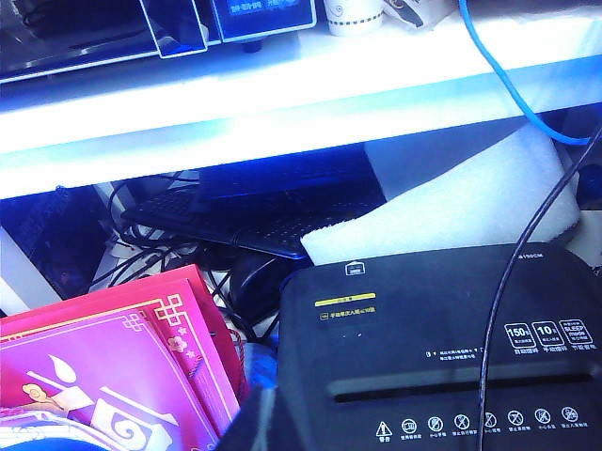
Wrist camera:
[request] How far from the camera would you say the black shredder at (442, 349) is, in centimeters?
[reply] Close to 39.6 cm.
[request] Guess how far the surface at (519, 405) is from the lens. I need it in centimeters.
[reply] Approximately 34.9 cm.
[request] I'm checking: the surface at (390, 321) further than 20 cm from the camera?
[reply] Yes
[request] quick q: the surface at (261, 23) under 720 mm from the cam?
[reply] Yes
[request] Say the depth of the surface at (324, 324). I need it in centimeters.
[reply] Depth: 44.0 cm.
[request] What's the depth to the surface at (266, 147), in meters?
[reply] It's about 0.429 m away.
